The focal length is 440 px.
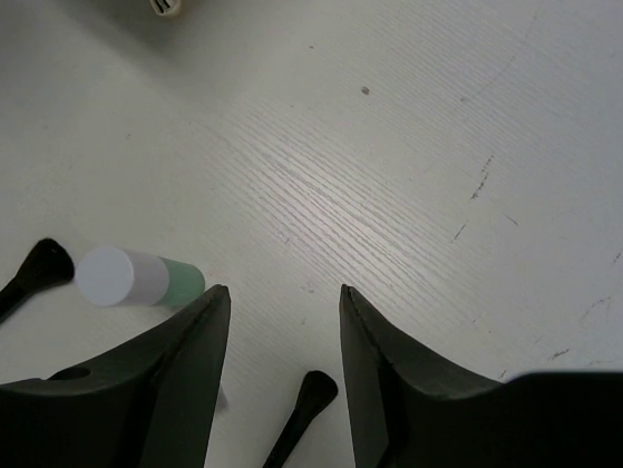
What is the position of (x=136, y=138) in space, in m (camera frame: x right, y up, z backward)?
(-0.137, 0.075, -0.341)

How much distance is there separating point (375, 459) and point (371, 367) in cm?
1.7

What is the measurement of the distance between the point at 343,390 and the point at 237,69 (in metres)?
0.255

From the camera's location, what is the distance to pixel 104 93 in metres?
0.348

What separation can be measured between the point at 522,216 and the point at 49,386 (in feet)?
1.041

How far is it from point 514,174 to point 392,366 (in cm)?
28.2

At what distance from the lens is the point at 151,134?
34.0cm

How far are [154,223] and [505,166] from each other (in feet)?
0.867

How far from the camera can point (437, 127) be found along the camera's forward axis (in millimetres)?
329

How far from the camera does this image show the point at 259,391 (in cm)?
30.5

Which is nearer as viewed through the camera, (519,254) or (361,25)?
(519,254)

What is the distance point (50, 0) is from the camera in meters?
0.364

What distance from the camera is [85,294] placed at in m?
0.205

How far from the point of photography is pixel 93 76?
351 mm

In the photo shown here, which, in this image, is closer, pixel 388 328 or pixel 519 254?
pixel 388 328

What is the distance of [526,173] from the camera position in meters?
0.320

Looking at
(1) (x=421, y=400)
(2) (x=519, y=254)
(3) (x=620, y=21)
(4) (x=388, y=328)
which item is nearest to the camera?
(1) (x=421, y=400)

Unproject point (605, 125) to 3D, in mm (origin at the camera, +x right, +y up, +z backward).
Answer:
(215, 79, -323)

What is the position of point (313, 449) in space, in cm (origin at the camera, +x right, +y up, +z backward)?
(0.2, -15.0, -29.7)

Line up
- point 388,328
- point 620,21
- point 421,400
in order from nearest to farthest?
point 421,400, point 388,328, point 620,21

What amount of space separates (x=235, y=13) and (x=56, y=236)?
0.226 meters

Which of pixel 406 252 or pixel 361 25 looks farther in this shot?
pixel 361 25

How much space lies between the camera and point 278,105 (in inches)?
13.32
